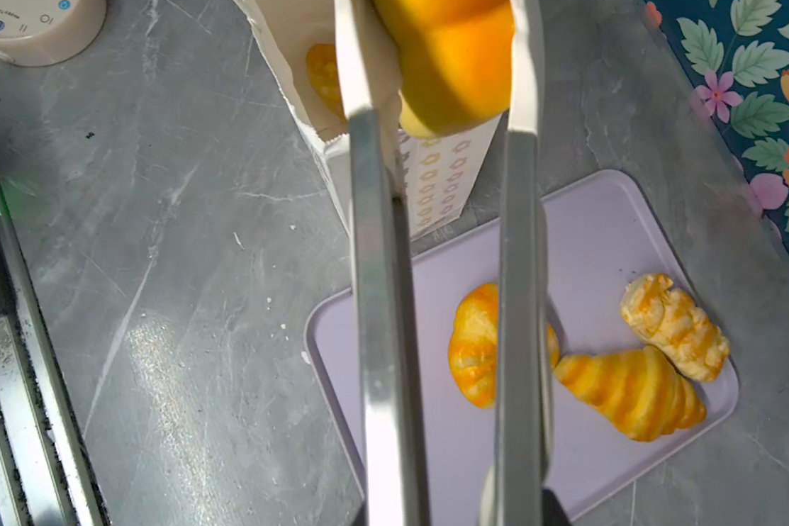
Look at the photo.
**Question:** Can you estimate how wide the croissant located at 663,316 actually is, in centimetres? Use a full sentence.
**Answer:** The real-world width of the croissant located at 663,316 is close to 5.5 centimetres.

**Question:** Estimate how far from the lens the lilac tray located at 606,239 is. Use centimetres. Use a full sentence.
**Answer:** The estimated depth of the lilac tray located at 606,239 from the camera is 51.9 centimetres.

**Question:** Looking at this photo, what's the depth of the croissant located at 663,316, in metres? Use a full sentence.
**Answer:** The croissant located at 663,316 has a depth from the camera of 0.463 metres.

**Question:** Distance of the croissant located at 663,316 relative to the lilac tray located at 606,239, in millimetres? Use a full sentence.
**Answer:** The Euclidean distance from the lilac tray located at 606,239 to the croissant located at 663,316 measures 97 millimetres.

